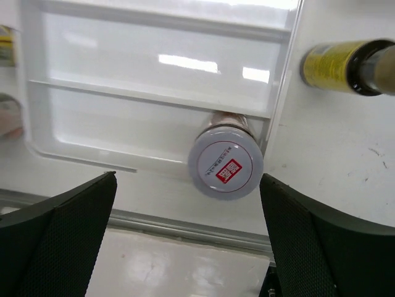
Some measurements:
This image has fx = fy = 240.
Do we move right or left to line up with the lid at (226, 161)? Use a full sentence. The lateral correction needed for the lid at (226, 161) is to the right.
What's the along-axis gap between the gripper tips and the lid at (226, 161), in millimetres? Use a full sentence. In the pointing direction, the distance still to close between the jaws and the lid at (226, 161) is 34 mm.
